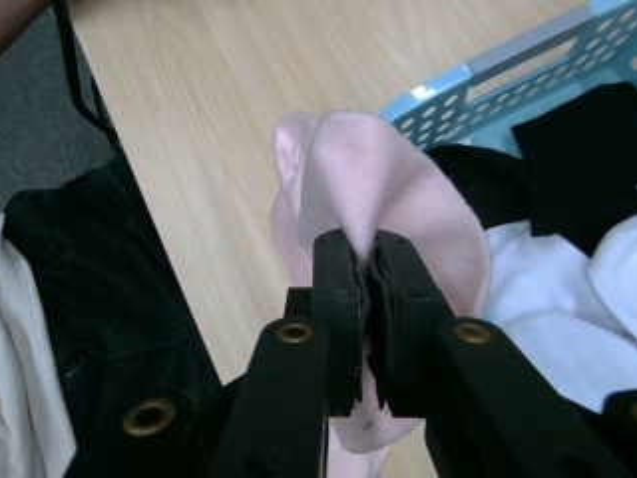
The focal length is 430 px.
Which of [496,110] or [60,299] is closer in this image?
[496,110]

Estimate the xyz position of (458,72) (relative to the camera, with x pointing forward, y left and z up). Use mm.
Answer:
(246, -80, 95)

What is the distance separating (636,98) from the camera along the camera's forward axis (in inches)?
11.94

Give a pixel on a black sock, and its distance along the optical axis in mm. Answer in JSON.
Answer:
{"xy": [598, 140], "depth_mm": 293}

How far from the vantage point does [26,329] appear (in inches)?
14.01

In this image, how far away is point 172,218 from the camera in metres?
0.332

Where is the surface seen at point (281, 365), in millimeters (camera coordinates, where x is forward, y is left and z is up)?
(64, 5, -19)

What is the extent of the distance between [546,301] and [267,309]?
188 mm

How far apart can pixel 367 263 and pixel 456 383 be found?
4.6 cm

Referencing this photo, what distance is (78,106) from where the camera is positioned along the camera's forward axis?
18.56 inches

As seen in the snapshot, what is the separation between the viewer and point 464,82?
246 mm

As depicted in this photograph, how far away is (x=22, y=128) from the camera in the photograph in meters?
1.159

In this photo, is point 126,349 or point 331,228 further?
point 126,349

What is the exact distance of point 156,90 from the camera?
0.356m

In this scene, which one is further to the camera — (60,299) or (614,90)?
(60,299)

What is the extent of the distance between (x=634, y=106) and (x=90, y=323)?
448mm

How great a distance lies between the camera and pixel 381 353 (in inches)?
3.28

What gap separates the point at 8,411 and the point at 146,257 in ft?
0.499
